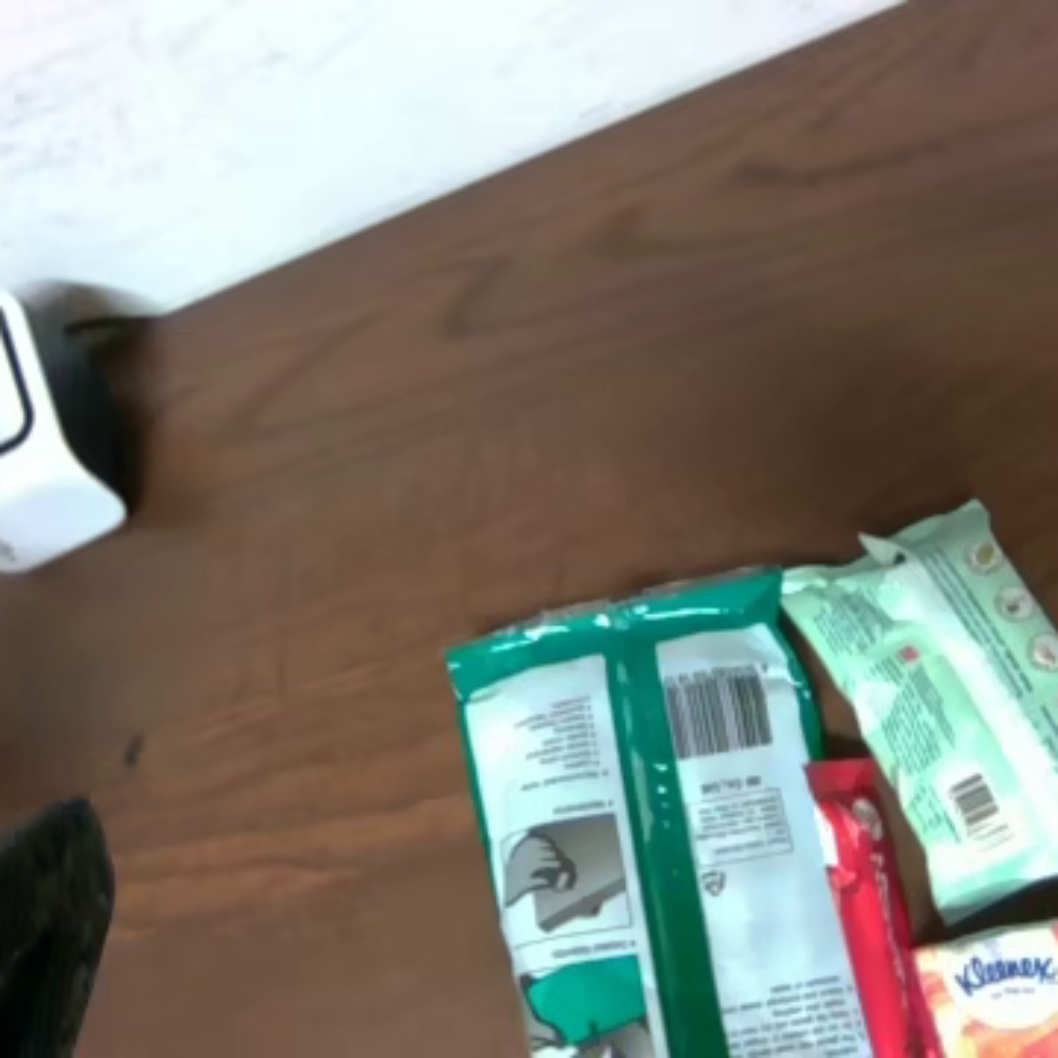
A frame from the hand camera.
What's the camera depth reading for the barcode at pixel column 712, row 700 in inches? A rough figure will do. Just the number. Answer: 14
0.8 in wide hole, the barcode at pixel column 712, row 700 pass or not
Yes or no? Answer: no
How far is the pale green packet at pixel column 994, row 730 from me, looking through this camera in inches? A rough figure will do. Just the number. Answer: 13
